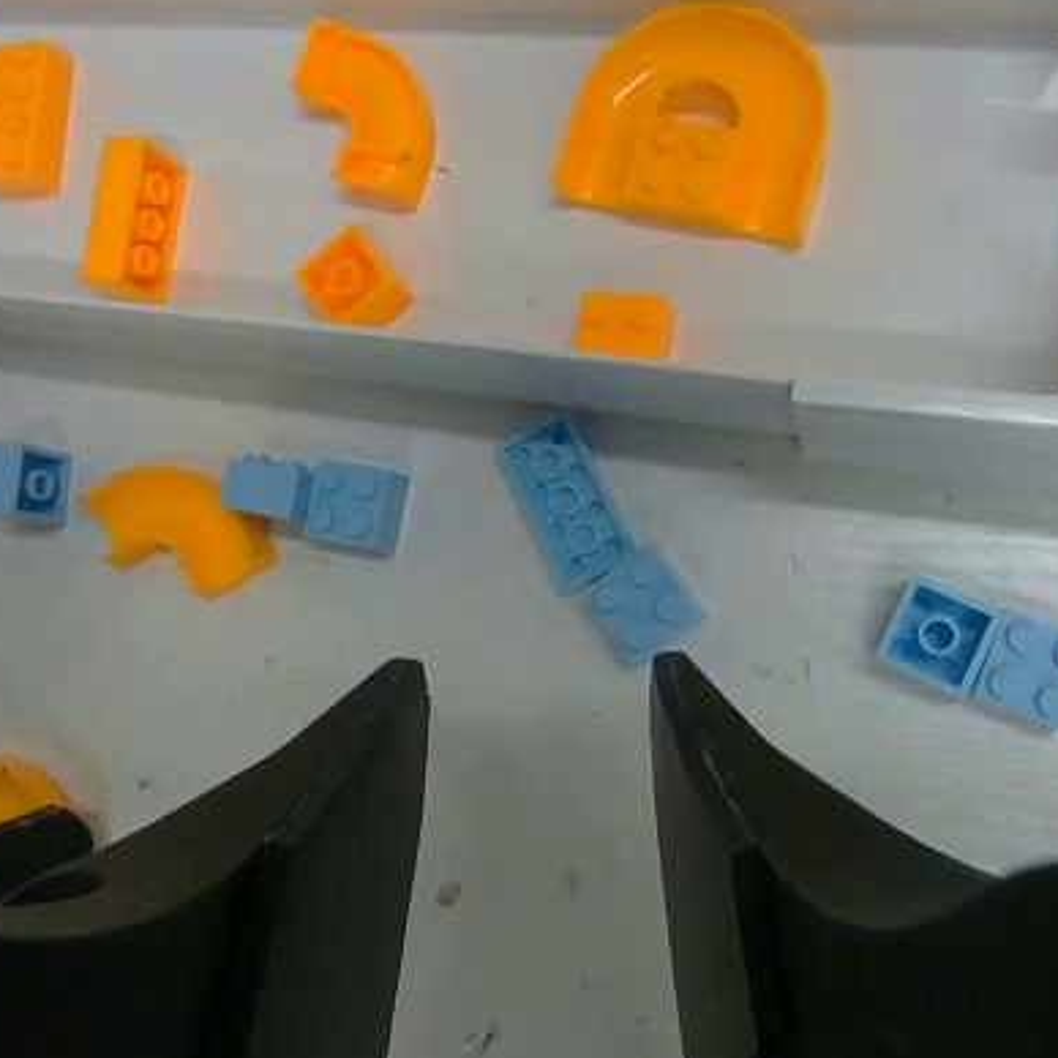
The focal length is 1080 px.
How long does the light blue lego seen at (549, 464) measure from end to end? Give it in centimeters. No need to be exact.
3 centimetres
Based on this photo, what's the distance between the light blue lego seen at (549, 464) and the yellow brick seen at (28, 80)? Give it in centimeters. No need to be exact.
15 centimetres
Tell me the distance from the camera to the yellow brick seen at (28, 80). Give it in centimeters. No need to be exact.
24 centimetres
